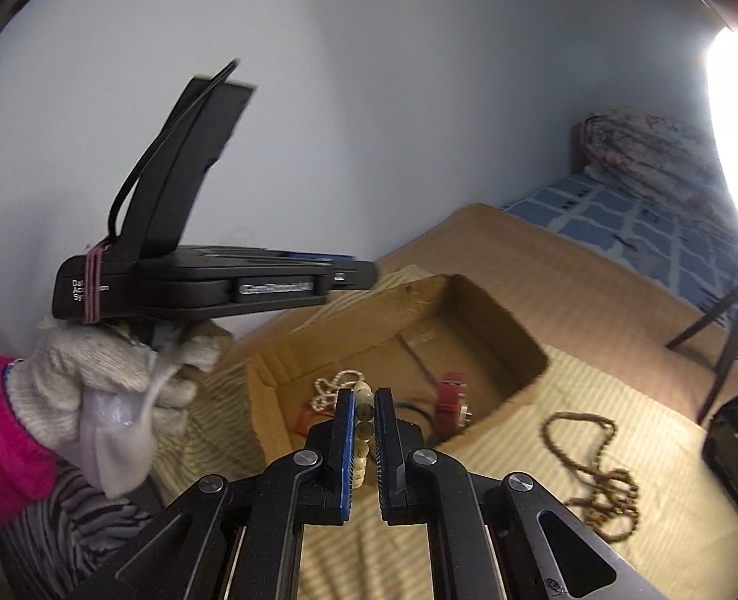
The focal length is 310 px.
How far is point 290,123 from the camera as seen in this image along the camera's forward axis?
1.114ft

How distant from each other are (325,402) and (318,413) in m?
0.014

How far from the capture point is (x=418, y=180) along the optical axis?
0.504 m

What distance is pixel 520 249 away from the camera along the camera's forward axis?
48.3cm

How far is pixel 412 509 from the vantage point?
0.060 meters

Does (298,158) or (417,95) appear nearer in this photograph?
(298,158)

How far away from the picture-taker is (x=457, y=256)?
491mm

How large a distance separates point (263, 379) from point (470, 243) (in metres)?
0.399

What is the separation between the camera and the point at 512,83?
530mm

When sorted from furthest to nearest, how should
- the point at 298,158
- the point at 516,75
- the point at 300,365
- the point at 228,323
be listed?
1. the point at 516,75
2. the point at 228,323
3. the point at 298,158
4. the point at 300,365

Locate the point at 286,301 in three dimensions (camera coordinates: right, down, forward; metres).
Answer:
(-0.032, 0.000, 0.116)

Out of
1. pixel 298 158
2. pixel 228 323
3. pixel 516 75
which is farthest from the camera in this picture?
pixel 516 75

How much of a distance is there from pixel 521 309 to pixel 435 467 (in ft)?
1.201

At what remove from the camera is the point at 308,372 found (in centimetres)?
33.8

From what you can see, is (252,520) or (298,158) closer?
(252,520)

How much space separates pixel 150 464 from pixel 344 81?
465 millimetres

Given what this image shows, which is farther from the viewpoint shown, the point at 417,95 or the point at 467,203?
the point at 467,203

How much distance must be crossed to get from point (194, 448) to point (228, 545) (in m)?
0.302

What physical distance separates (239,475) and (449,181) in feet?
1.892

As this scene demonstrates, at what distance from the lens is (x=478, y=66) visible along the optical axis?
0.457m

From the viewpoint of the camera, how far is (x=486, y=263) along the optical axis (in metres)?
0.465

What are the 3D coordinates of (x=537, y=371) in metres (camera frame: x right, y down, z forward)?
(0.159, 0.065, 0.254)

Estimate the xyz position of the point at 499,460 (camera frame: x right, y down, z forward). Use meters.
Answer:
(0.119, 0.143, 0.233)
